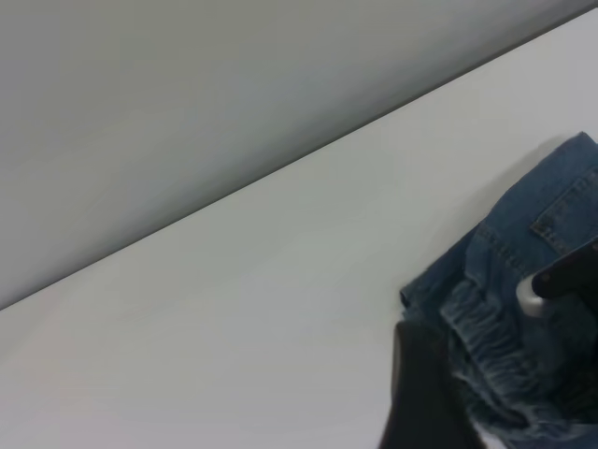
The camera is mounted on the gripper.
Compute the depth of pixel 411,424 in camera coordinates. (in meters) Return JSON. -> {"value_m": 0.086}
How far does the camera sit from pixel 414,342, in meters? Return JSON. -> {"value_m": 0.113}
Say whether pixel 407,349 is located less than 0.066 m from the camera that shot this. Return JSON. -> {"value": false}
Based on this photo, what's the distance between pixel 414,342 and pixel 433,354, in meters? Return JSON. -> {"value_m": 0.006}
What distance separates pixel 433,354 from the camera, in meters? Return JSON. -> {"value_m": 0.108}
